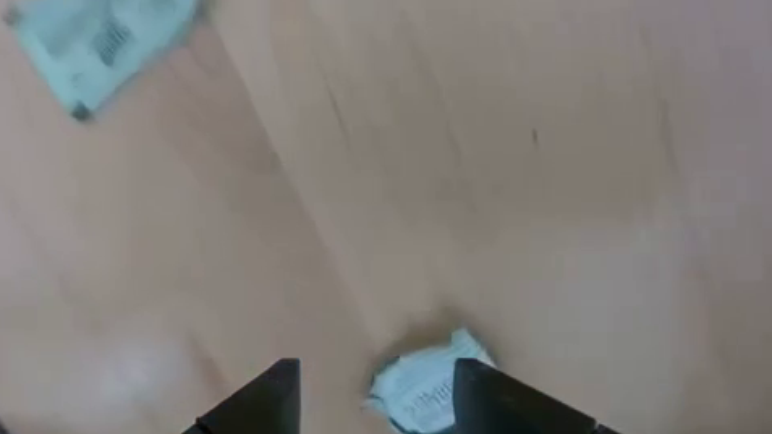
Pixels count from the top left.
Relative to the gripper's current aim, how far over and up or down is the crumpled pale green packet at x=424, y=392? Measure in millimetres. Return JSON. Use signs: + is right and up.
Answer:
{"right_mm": 23, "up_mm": -39}
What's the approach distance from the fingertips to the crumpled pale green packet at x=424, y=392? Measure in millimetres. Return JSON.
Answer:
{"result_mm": 57}
